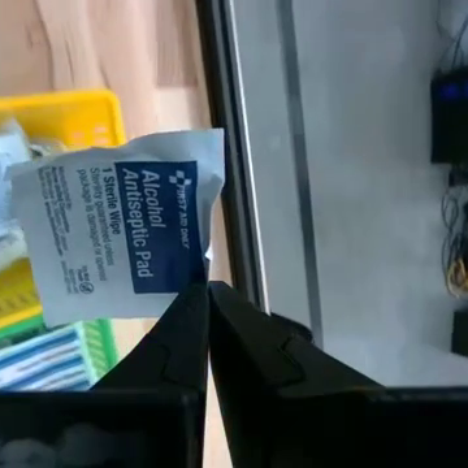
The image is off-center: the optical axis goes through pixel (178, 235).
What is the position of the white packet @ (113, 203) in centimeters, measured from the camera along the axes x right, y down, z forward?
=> (-1.5, -0.7, 10.6)
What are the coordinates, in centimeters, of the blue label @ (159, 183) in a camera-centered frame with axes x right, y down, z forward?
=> (-0.4, -1.2, 10.4)
